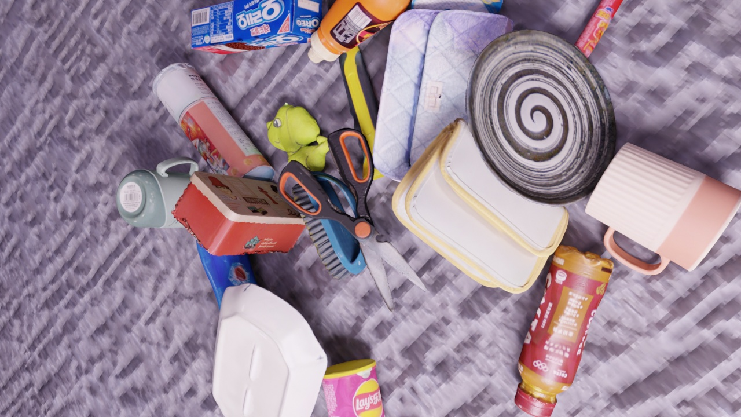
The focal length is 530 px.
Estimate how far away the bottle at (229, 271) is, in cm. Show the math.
Opposite edges: (197, 243), (220, 305)
Physical size parallel to the image plane ≈ 9.2 cm
Size in pixels = √((220 - 197)² + (305 - 243)²) = 66 px
Depth = focal length × physical size / size in pixels = 530 × 9.2 / 66 = 73.9 cm
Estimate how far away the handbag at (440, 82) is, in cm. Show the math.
Opposite edges: (470, 10), (383, 175)
Physical size parallel to the image plane ≈ 20.7 cm
Size in pixels = √((470 - 383)² + (175 - 10)²) = 187 px
Depth = focal length × physical size / size in pixels = 530 × 20.7 / 187 = 58.7 cm
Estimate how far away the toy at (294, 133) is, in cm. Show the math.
Opposite edges: (275, 114), (325, 164)
Physical size parallel to the image plane ≈ 9.4 cm
Size in pixels = √((325 - 275)² + (164 - 114)²) = 71 px
Depth = focal length × physical size / size in pixels = 530 × 9.4 / 71 = 70.2 cm
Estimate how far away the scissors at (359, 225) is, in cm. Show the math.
Opposite edges: (333, 131), (426, 289)
Physical size parallel to the image plane ≈ 21.8 cm
Size in pixels = √((426 - 333)² + (289 - 131)²) = 183 px
Depth = focal length × physical size / size in pixels = 530 × 21.8 / 183 = 63.1 cm
